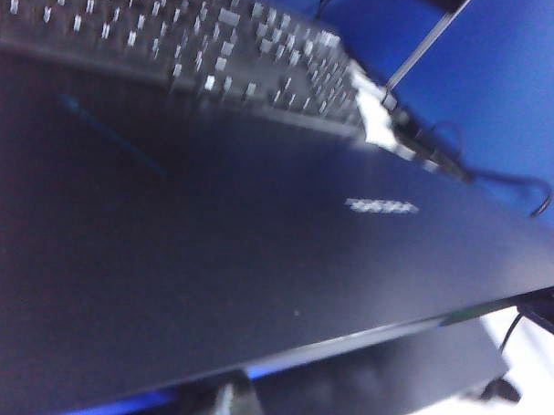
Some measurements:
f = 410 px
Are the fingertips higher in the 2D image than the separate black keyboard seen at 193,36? No.
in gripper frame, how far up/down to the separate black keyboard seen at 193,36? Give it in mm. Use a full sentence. The TCP, moving up or down in the gripper's frame to center on the separate black keyboard seen at 193,36, needs to go 29 mm up.
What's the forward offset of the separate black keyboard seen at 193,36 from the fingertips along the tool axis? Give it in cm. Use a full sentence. The remaining forward travel before the fingers are even with the separate black keyboard seen at 193,36 is 30.6 cm.
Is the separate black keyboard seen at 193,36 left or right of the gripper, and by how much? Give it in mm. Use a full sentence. Compared with the fingertips, the separate black keyboard seen at 193,36 sits off to the side by 57 mm to the left.
